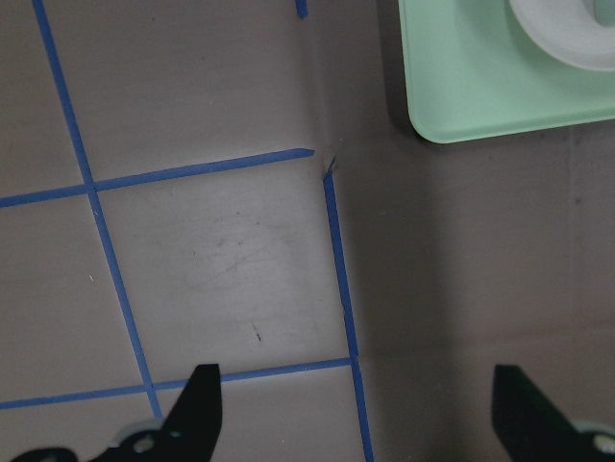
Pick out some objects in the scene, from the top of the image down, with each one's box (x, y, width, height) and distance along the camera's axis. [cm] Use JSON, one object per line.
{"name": "light green tray", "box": [400, 0, 215, 143], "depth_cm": 42.0}
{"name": "white plate", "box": [510, 0, 105, 71], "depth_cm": 40.9}

